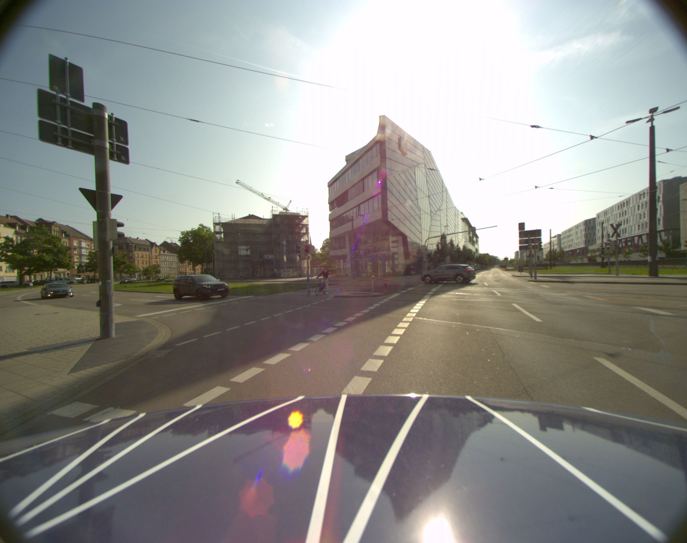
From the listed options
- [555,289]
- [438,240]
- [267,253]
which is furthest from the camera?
[267,253]

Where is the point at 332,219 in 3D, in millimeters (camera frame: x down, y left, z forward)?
(-11364, 2621, 50226)

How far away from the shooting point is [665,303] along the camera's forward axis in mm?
8362

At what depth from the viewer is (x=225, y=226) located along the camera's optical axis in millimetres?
53542

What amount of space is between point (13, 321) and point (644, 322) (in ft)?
71.0

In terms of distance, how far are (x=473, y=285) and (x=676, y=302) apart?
369 inches

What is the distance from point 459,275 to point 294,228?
143 feet

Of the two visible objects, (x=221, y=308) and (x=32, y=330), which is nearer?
(x=32, y=330)

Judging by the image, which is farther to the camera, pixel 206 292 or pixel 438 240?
pixel 438 240

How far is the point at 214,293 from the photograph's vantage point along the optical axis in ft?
51.1

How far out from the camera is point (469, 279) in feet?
61.7

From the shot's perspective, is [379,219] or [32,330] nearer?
[32,330]

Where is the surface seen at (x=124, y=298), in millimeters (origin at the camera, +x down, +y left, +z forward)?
(2048, 18700, 20437)

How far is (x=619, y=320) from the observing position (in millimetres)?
6191

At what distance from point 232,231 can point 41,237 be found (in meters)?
37.0

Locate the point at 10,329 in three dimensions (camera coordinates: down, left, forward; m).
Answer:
(1.91, 11.55, 8.35)

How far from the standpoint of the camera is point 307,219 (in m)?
57.0

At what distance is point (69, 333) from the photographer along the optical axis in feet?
25.3

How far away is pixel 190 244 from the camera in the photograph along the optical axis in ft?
242

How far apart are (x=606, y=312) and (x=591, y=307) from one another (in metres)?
0.95

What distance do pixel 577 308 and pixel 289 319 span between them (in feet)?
31.6

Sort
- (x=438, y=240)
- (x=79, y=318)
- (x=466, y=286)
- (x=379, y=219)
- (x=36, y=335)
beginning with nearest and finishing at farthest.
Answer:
(x=36, y=335), (x=79, y=318), (x=466, y=286), (x=379, y=219), (x=438, y=240)

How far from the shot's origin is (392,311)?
29.4 ft
